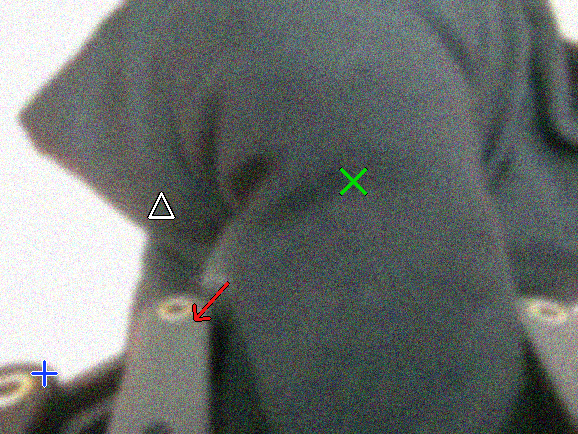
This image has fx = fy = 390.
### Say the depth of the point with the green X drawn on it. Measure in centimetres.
6.5 centimeters.

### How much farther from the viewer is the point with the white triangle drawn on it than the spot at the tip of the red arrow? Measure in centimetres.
3.5 centimeters.

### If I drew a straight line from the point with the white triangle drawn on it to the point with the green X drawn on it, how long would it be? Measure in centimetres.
6.2 centimeters.

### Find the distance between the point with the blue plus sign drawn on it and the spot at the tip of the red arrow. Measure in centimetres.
2.4 centimeters.

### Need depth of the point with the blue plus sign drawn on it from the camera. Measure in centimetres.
6.2 centimeters.

